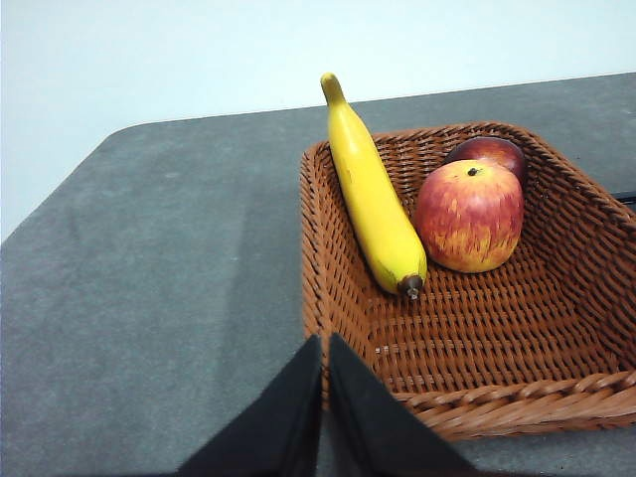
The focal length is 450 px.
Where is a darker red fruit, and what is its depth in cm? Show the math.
Location: (490, 152)
Endpoints: (457, 145), (525, 166)
Size in pixels = √((525 - 457)² + (166 - 145)²) = 71 px
Real size ≈ 5.1 cm
Distance from the camera = focal length × real size / size in pixels = 450 × 5.1 / 71 = 32.3 cm
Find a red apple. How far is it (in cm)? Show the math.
Location: (468, 214)
Endpoints: (468, 160), (468, 272)
Size in pixels = 272 - 160 = 112 px
Real size ≈ 7.5 cm
Distance from the camera = focal length × real size / size in pixels = 450 × 7.5 / 112 = 30.1 cm
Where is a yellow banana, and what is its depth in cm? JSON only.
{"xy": [373, 195], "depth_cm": 32.6}
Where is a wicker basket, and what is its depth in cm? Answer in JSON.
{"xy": [466, 397], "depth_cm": 17.7}
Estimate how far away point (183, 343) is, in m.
0.297
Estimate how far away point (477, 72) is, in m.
0.688
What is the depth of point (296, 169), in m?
0.512
